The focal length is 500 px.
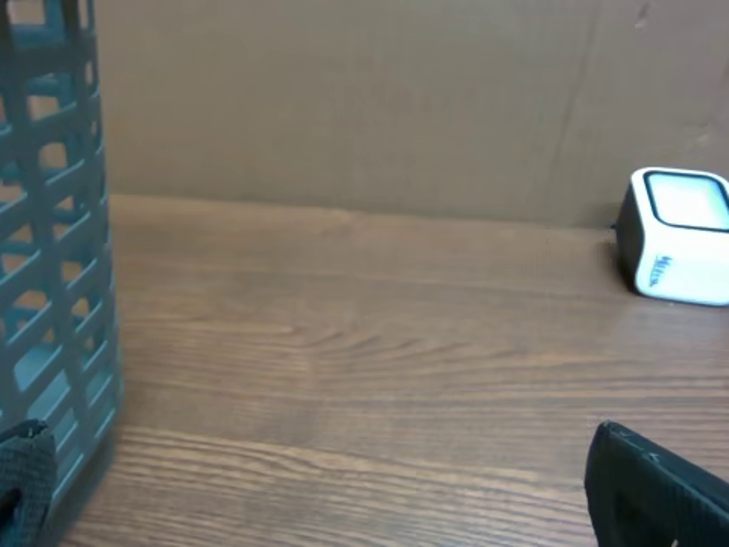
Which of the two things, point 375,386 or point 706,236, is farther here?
point 706,236

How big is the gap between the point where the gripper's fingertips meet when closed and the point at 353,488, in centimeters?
20.6

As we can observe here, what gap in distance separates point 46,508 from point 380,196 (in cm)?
57.1

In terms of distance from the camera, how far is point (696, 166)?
0.59 m

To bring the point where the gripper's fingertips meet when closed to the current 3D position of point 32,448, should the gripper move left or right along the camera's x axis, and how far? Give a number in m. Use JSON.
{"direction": "left", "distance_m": 0.045}

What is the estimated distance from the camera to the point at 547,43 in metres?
0.54

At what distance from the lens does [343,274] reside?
489 millimetres

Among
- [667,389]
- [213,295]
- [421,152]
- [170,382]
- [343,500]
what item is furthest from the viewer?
[421,152]

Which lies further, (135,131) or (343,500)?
(135,131)

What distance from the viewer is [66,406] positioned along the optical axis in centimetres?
19.6

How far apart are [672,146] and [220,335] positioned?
53.2cm

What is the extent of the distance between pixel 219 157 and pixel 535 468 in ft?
1.66

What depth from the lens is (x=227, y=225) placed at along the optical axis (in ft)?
1.87

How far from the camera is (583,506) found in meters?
0.28

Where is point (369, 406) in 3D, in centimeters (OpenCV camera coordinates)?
(0.3, 9.0, 33.7)

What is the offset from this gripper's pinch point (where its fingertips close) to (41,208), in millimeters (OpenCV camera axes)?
(-100, -56, 63)

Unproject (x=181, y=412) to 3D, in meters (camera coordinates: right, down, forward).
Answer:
(-0.122, 0.092, 0.317)

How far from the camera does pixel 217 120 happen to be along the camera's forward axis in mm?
599

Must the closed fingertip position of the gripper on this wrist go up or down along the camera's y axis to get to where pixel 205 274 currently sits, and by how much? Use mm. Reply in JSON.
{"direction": "up", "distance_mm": 33}

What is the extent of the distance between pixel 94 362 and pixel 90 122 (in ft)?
0.34

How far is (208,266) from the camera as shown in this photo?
19.04 inches

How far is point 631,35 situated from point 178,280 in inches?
20.53

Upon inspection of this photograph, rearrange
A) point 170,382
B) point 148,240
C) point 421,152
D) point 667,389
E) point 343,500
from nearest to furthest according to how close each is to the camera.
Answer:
point 343,500
point 170,382
point 667,389
point 148,240
point 421,152

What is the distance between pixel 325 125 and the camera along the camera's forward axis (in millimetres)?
592

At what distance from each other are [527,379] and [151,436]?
265mm

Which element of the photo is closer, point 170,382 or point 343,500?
point 343,500

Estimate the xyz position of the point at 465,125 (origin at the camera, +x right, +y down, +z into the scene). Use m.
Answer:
(0.115, -0.171, 0.582)
